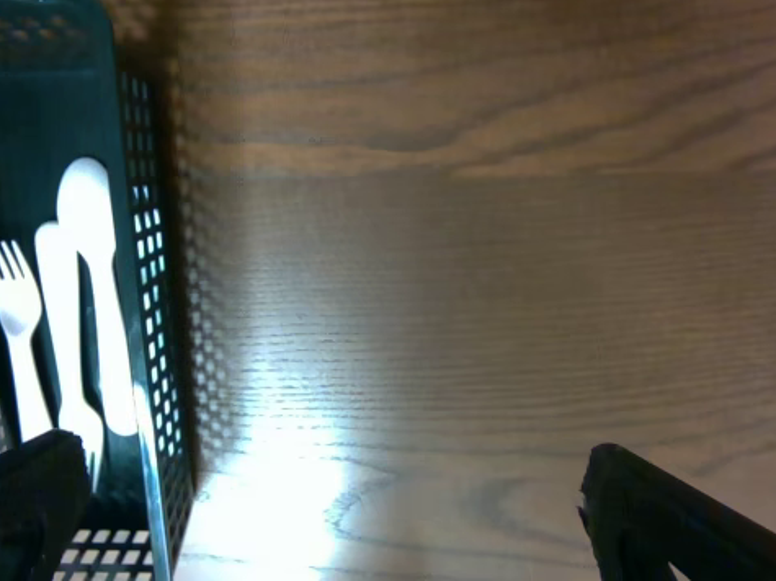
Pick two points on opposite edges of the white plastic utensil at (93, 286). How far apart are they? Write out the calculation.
Real span ≈ 15.4 cm
Edge pixels: (78, 160), (111, 429)
Span in pixels = √((111 - 78)² + (429 - 160)²) = 271 px
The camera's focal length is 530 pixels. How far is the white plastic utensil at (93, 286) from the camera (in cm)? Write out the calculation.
Depth = focal length · real span / span in pixels = 530 · 15.4 / 271 = 30.1 cm
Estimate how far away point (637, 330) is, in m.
0.296
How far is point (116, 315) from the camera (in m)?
0.294
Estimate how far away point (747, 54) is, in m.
0.262
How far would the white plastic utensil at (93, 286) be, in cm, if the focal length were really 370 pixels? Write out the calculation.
Depth = focal length · real span / span in pixels = 370 · 15.4 / 271 = 21.0 cm
